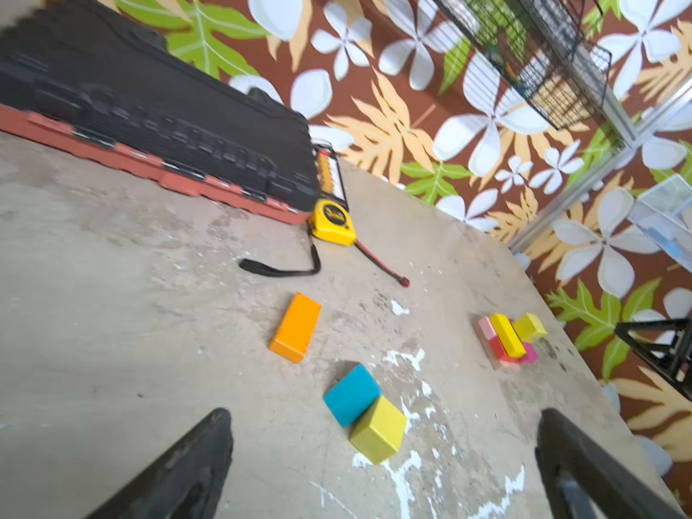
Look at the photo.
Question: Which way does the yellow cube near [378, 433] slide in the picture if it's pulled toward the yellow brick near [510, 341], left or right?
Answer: Right.

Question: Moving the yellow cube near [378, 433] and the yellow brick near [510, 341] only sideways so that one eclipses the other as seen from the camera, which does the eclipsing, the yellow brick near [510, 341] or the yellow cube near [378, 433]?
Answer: The yellow cube.

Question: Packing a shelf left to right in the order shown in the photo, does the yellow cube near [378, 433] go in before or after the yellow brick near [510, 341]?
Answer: Before.

